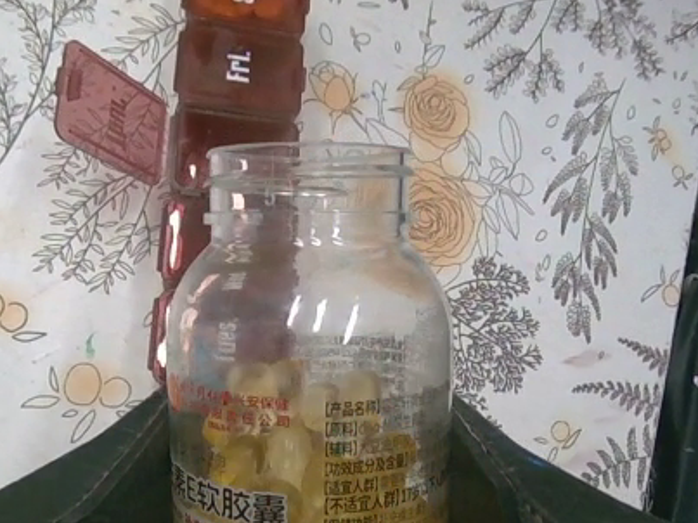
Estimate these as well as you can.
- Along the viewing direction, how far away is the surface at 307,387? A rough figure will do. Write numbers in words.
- Ninety-nine millimetres.
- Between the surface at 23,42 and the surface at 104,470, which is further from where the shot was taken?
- The surface at 23,42.
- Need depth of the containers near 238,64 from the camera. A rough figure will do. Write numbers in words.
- Two hundred sixteen millimetres.
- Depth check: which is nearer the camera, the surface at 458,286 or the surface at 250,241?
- The surface at 250,241.
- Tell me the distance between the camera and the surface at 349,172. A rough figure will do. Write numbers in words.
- One hundred six millimetres.
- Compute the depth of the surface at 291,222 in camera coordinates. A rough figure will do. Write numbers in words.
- One hundred seven millimetres.
